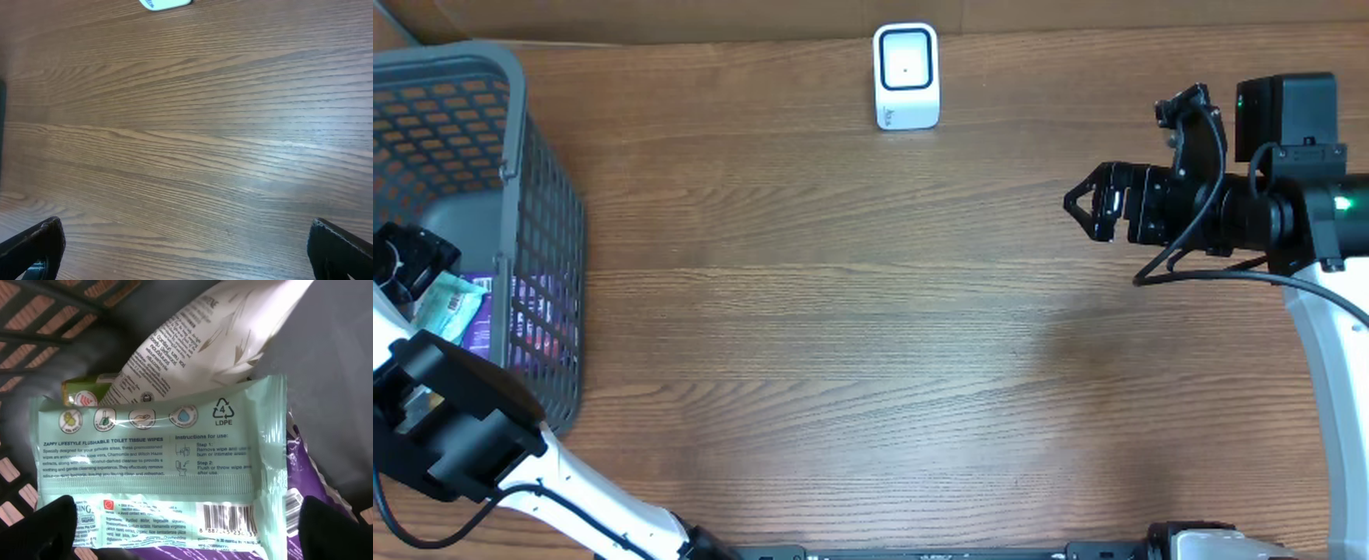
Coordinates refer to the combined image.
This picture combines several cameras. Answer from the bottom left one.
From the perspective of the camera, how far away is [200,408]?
109 mm

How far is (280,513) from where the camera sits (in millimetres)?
107

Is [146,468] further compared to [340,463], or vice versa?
[340,463]

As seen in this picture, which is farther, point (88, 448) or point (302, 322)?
point (302, 322)

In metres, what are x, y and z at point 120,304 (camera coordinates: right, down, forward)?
(-0.045, -0.078, 0.171)

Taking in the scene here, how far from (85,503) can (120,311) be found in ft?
0.420

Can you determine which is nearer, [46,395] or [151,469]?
[151,469]

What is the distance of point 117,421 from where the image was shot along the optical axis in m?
0.116

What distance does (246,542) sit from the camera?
0.112m

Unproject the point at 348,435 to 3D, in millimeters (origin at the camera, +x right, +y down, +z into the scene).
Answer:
(130, 13, 202)

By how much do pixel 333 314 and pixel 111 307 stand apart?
0.498ft

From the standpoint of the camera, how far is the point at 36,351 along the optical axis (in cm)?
16.4

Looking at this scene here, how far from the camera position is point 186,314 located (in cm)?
13.1

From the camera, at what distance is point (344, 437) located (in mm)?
202

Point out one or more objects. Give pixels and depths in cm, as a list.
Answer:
- white pouch (198, 342): 12.4 cm
- mint-green wipes pack (167, 459): 11.4 cm
- yellow-green tube (85, 392): 16.8 cm
- purple pack (307, 474): 12.5 cm

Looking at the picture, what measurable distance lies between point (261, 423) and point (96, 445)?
75 mm

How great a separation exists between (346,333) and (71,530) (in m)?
0.204

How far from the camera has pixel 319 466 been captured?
0.212 metres
